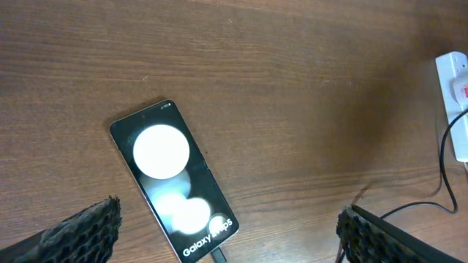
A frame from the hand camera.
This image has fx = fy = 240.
if the hand moves 7 cm straight ahead, does it still fall short of the phone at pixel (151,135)
Yes.
Please check if the fingers are aligned to the phone within 4 cm.
No.
